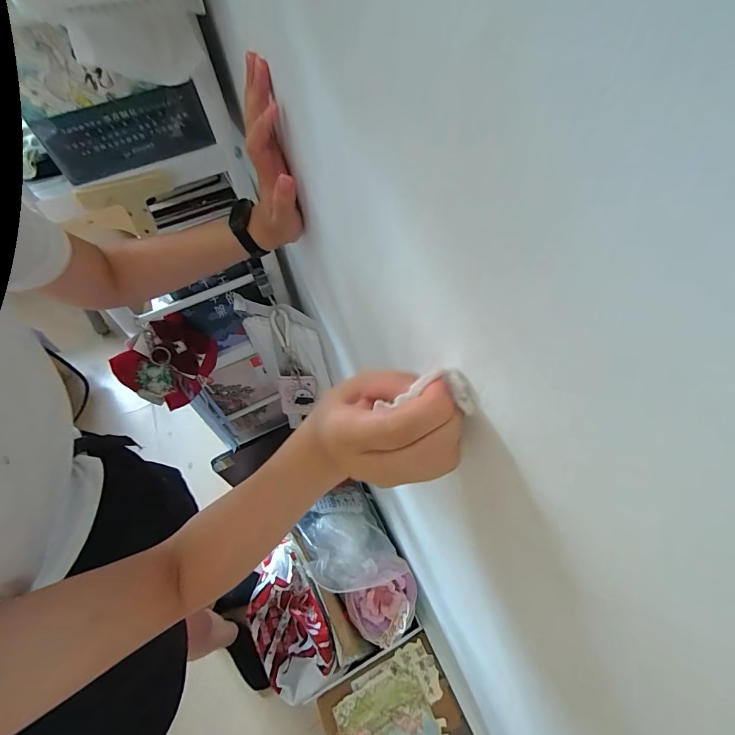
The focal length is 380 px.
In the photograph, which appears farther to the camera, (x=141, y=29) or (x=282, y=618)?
(x=282, y=618)

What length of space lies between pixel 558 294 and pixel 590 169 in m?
0.170

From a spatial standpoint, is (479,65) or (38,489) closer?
(479,65)

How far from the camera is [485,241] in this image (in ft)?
1.607

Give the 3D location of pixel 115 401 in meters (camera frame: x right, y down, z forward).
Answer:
(-0.987, 0.132, 1.477)

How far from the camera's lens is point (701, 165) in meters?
0.336

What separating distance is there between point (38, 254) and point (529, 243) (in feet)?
1.676

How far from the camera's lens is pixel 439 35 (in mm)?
274

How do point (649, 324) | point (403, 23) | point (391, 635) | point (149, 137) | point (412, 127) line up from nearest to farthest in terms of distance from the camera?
point (403, 23), point (412, 127), point (149, 137), point (649, 324), point (391, 635)

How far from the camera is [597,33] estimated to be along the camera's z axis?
24.3cm

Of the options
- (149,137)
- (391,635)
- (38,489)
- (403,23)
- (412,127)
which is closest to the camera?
(403,23)

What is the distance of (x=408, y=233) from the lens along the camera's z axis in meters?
0.513

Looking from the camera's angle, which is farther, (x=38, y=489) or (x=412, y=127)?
(x=412, y=127)

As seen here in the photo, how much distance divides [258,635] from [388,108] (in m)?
0.949

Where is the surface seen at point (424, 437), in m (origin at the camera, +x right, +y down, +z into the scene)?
(0.026, 0.033, 0.175)

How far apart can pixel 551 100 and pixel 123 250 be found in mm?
437

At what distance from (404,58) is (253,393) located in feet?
2.186

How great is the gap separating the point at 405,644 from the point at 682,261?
3.189ft

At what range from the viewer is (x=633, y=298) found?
1.532ft

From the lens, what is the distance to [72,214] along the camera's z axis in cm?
41.8

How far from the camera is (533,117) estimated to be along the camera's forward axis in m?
0.328

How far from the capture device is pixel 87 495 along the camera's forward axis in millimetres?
437

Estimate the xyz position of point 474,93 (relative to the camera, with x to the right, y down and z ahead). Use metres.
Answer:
(0.089, -0.229, 0.315)
